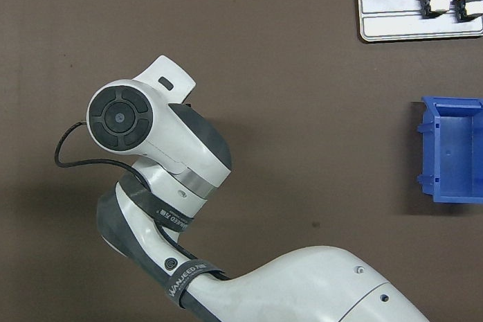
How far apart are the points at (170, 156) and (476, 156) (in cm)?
59.1
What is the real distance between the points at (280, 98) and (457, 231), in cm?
39.1
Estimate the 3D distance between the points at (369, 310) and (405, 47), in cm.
59.8
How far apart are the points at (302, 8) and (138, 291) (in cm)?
58.3
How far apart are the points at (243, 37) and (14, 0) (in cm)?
42.6
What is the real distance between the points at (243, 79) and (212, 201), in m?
0.227
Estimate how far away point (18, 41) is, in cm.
85.4
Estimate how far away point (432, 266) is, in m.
0.834
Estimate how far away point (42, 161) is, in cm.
84.2
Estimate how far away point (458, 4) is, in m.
0.858
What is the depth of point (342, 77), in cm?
85.4
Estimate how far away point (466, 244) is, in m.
0.838
